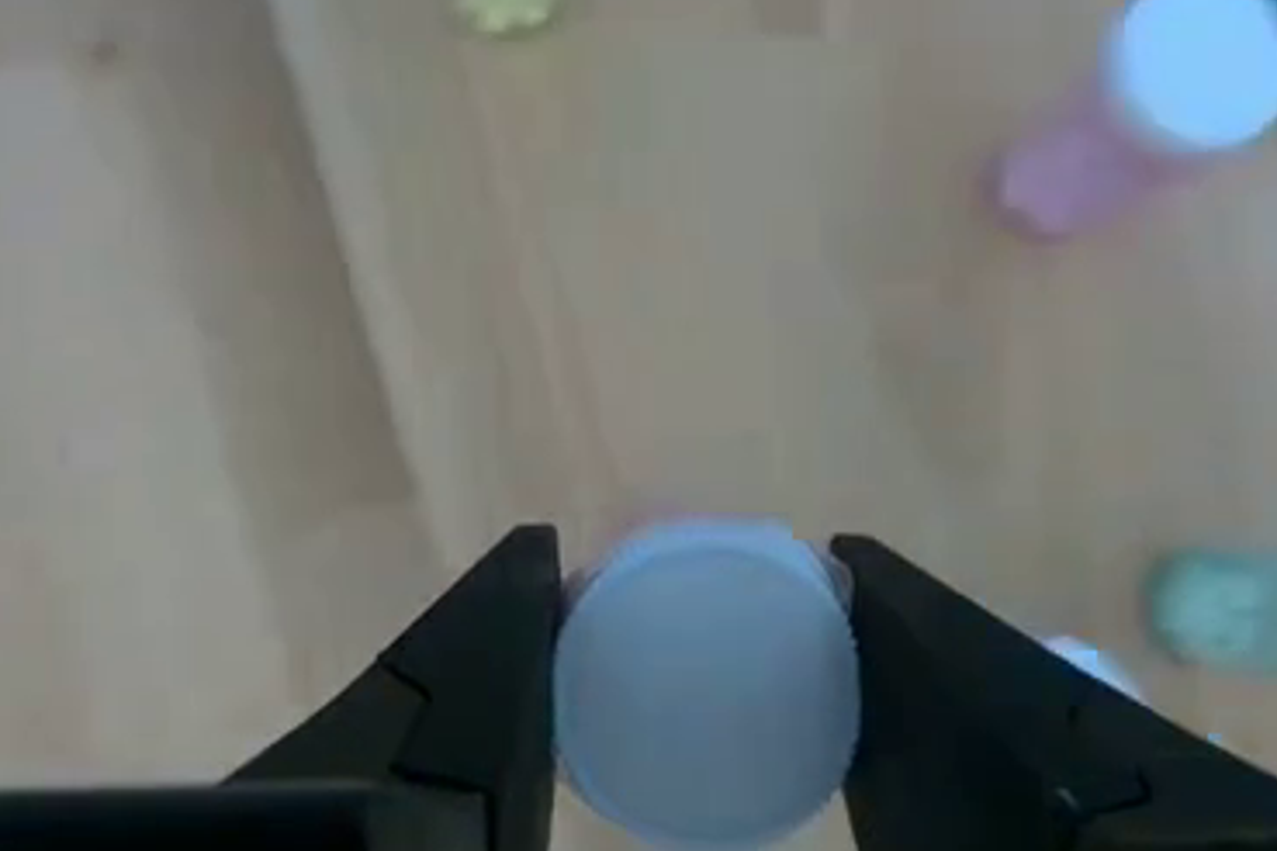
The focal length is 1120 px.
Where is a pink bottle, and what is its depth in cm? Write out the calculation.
Location: (1195, 88)
Opposite edges: (1104, 42), (1182, 178)
Apparent span = √((1182 - 1104)² + (178 - 42)²) = 157 px
Physical span ≈ 2.4 cm
Depth = focal length × physical span / apparent span = 1120 × 2.4 / 157 = 17.1 cm
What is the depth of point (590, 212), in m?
0.22
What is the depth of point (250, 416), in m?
0.26
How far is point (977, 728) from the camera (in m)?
0.07
